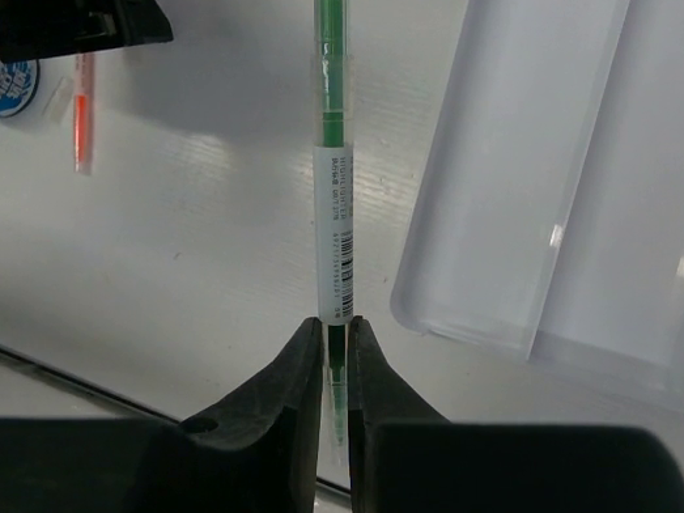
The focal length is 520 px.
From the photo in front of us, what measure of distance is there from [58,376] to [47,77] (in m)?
0.221

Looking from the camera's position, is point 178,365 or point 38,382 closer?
point 178,365

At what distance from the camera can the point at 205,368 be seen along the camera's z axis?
353mm

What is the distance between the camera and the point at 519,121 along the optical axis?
0.982 feet

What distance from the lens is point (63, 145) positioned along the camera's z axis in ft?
1.244

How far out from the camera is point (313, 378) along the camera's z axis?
9.7 centimetres

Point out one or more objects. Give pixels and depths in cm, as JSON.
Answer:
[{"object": "tray", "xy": [542, 215], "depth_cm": 29.6}, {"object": "green pen", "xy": [335, 190], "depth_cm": 12.5}]

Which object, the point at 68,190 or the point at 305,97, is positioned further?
the point at 68,190

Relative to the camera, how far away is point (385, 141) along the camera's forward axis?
1.054 feet

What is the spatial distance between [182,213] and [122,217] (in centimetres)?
4.8

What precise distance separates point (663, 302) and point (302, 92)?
0.250 metres

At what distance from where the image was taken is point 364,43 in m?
0.324

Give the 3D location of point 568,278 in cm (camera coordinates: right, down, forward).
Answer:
(13.1, 1.3, 29.2)

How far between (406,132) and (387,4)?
0.081 meters

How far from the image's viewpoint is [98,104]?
0.372m

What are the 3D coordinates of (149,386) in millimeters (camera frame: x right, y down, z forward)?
(-136, 92, 364)

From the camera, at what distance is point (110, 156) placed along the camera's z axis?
37.0 centimetres
